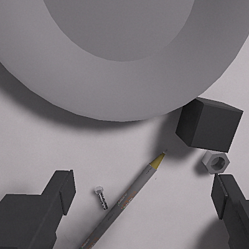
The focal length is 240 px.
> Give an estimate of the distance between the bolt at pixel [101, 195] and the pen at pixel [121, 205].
around 0.7 inches
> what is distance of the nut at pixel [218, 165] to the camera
around 8.0 inches
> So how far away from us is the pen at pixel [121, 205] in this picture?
around 7.8 inches
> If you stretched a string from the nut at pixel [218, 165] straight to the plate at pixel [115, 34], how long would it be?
around 5.3 inches
